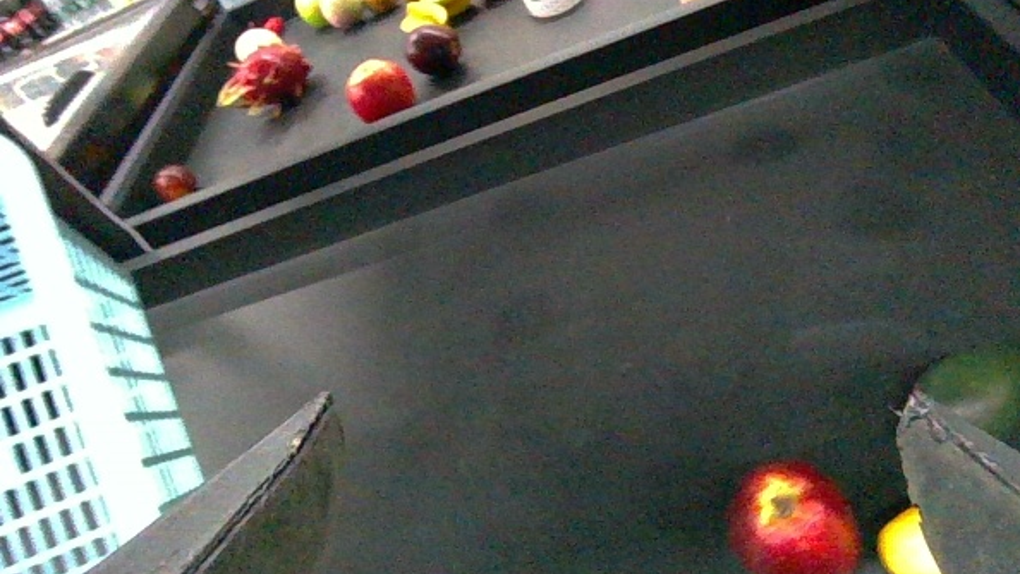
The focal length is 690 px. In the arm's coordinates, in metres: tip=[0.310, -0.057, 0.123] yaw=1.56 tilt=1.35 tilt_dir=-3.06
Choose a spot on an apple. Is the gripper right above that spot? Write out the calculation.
Apple: pixel (794, 528)
Where the gripper would land: below the image
Offset right in the image ≈ 0.011 m
Offset up in the image ≈ 0.119 m
Image right, in the arm's axes = (cos(yaw), sin(yaw)) = (cos(1.56), sin(1.56)) = (0.011, 1.000)
Image up, in the arm's axes = (-sin(yaw), cos(yaw)) = (-1.000, 0.011)
Move = offset right × image right + offset up × image up = 0.011 × (0.011, 1.000) + 0.119 × (-1.000, 0.011) = (-0.119, 0.012) m
New position = tip + move = (0.310, -0.057) + (-0.119, 0.012) = (0.191, -0.045) m
Distance to move = √((-0.119)² + 0.012²) = 0.120 m
Lined up (within 0.02 m)? 0.120 ≥ 0.02, so no
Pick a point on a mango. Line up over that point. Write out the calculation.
Mango: pixel (907, 555)
Where the gripper would land: below the image
Offset right in the image ≈ 0.068 m
Offset up in the image ≈ 0.113 m
Image right, in the arm's axes = (cos(yaw), sin(yaw)) = (cos(1.56), sin(1.56)) = (0.011, 1.000)
Image up, in the arm's axes = (-sin(yaw), cos(yaw)) = (-1.000, 0.011)
Move = offset right × image right + offset up × image up = 0.068 × (0.011, 1.000) + 0.113 × (-1.000, 0.011) = (-0.112, 0.069) m
New position = tip + move = (0.310, -0.057) + (-0.112, 0.069) = (0.198, 0.012) m
Distance to move = √((-0.112)² + 0.069²) = 0.132 m
Lined up to begin with (within 0.02 m)? 0.132 ≥ 0.02, so no
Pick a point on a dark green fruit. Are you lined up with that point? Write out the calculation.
Dark green fruit: pixel (974, 389)
Where the gripper would land: below the image
Offset right in the image ≈ 0.137 m
Offset up in the image ≈ 0.195 m
Image right, in the arm's axes = (cos(yaw), sin(yaw)) = (cos(1.56), sin(1.56)) = (0.011, 1.000)
Image up, in the arm's axes = (-sin(yaw), cos(yaw)) = (-1.000, 0.011)
Move = offset right × image right + offset up × image up = 0.137 × (0.011, 1.000) + 0.195 × (-1.000, 0.011) = (-0.193, 0.139) m
New position = tip + move = (0.310, -0.057) + (-0.193, 0.139) = (0.117, 0.082) m
Distance to move = √((-0.193)² + 0.139²) = 0.238 m
Lined up (within 0.02 m)? 0.238 ≥ 0.02, so no
